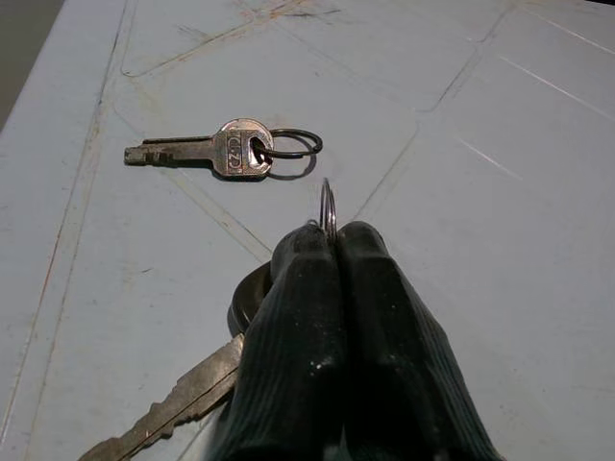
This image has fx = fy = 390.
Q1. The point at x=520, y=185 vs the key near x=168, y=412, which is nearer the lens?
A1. The key near x=168, y=412.

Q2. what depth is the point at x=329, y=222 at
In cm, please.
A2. It's roughly 11.8 centimetres from the lens.

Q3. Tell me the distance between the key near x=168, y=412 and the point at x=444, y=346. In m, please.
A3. About 0.060 metres, straight-line.

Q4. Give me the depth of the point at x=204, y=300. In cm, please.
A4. Depth: 10.4 centimetres.

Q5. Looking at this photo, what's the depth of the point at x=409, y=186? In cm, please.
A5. 14.7 centimetres from the camera.

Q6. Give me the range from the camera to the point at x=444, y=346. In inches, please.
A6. Approximately 2.4 inches.

